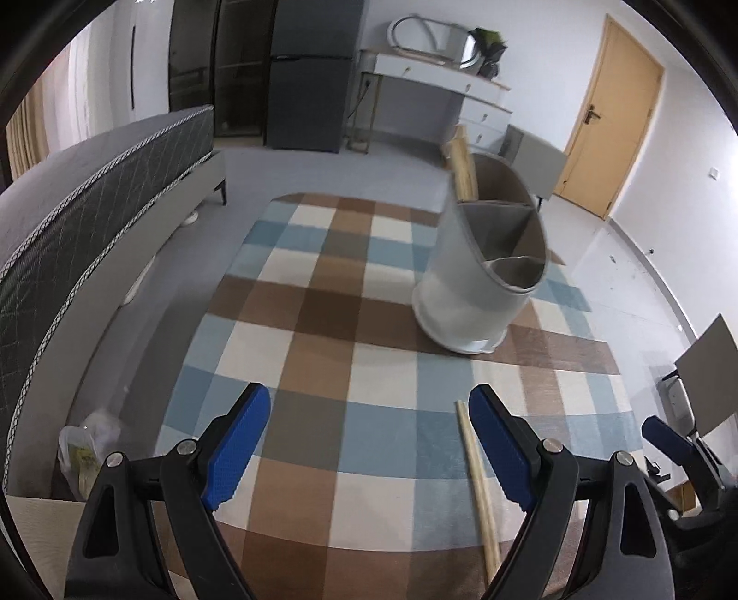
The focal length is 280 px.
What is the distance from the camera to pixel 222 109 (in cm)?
134.3

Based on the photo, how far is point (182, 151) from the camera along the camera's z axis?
2.093 ft

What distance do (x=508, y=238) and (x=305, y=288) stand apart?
226mm

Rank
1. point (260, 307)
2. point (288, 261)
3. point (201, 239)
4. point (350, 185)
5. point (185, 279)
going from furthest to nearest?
point (350, 185) > point (201, 239) > point (185, 279) > point (288, 261) > point (260, 307)

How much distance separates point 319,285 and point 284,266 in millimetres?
55

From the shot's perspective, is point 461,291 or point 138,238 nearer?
point 461,291

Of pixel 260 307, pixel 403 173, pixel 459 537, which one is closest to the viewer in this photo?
pixel 459 537

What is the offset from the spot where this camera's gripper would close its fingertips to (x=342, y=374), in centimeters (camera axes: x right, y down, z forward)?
(-2.3, 2.0, 12.5)

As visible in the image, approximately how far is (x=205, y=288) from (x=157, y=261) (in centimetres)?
26.7

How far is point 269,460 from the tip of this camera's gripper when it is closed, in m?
0.127

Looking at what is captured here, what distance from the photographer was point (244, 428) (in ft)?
0.286

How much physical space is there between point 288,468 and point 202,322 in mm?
172

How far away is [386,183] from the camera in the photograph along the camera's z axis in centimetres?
138.1

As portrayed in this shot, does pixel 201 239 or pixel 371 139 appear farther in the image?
pixel 371 139

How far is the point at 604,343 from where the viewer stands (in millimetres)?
347

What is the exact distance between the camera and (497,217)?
0.755 feet

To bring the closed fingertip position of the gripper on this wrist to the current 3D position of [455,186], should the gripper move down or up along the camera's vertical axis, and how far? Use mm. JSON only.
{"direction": "up", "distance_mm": 137}

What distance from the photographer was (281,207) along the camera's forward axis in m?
0.425

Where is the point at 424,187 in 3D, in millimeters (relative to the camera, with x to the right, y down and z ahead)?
(309, -700, 1431)

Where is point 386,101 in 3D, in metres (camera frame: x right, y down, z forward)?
(0.140, -1.605, 1.704)

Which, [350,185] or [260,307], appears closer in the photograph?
[260,307]

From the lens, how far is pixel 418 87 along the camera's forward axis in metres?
1.589

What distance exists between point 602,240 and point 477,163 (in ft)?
7.800

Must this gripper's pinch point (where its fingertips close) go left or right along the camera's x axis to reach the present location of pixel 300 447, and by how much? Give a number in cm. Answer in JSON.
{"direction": "left", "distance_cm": 5.3}

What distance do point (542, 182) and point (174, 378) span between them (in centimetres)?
207.2

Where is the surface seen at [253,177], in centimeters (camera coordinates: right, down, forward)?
(-57.6, -68.8, 123.1)

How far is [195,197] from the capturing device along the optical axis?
2.540ft
